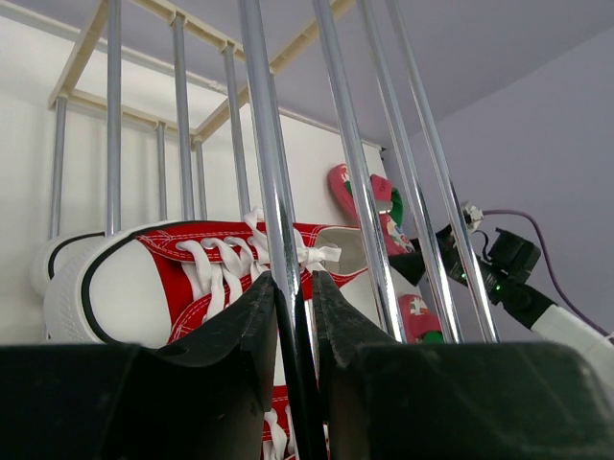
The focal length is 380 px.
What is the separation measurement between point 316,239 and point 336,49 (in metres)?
0.13

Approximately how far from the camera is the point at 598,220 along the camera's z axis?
28.45 inches

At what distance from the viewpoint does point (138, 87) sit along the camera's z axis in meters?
0.52

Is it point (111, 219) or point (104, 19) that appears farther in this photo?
point (104, 19)

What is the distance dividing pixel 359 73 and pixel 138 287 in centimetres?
63.6

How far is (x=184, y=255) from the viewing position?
22.6 cm

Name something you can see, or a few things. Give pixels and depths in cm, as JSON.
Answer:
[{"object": "red sneaker", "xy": [182, 259], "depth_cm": 22.4}]

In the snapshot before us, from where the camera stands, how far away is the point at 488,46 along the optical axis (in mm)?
705

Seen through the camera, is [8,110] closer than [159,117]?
Yes

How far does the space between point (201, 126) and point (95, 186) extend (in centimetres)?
16.5

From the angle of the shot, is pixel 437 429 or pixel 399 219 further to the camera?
pixel 399 219

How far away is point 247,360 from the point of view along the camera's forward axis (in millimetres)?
63

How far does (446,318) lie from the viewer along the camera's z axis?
7.77 inches

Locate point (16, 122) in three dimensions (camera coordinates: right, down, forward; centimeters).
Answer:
(-31.6, -12.2, 40.0)

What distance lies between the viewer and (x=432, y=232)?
0.21 metres

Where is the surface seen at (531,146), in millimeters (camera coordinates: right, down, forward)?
(481, -194, 806)

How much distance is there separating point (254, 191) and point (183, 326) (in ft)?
1.39

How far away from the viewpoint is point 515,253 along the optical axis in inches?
23.45
